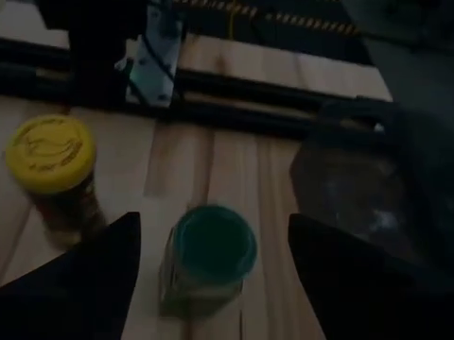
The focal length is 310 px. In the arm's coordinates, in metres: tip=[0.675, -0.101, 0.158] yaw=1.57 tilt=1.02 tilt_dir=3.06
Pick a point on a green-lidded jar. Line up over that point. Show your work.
Green-lidded jar: pixel (211, 247)
Spot straight below the gripper: (196, 273)
Gap right in the image ≈ 0.008 m
Gap up in the image ≈ 0.013 m
Image right, in the arm's axes = (cos(yaw), sin(yaw)) = (cos(1.57), sin(1.57)) = (0.001, 1.000)
Image up, in the arm's axes = (-sin(yaw), cos(yaw)) = (-1.000, 0.001)
Move = gap right × image right + gap up × image up = 0.008 × (0.001, 1.000) + 0.013 × (-1.000, 0.001) = (-0.013, 0.008) m
New position = tip + move = (0.675, -0.101) + (-0.013, 0.008) = (0.662, -0.093) m
Length of the move = √((-0.013)² + 0.008²) = 0.015 m
Lined up before the move (within 0.02 m)? 0.015 < 0.02, so yes
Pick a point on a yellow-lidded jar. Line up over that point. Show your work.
Yellow-lidded jar: pixel (56, 163)
Spot straight below the gripper: (196, 273)
Gap right in the image ≈ -0.078 m
Gap up in the image ≈ 0.054 m
Image right, in the arm's axes = (cos(yaw), sin(yaw)) = (cos(1.57), sin(1.57)) = (0.001, 1.000)
Image up, in the arm's axes = (-sin(yaw), cos(yaw)) = (-1.000, 0.001)
Move = gap right × image right + gap up × image up = -0.078 × (0.001, 1.000) + 0.054 × (-1.000, 0.001) = (-0.054, -0.078) m
New position = tip + move = (0.675, -0.101) + (-0.054, -0.078) = (0.621, -0.179) m
Length of the move = √((-0.054)² + (-0.078)²) = 0.095 m
Lined up before the move (within 0.02 m)? 0.095 ≥ 0.02, so no
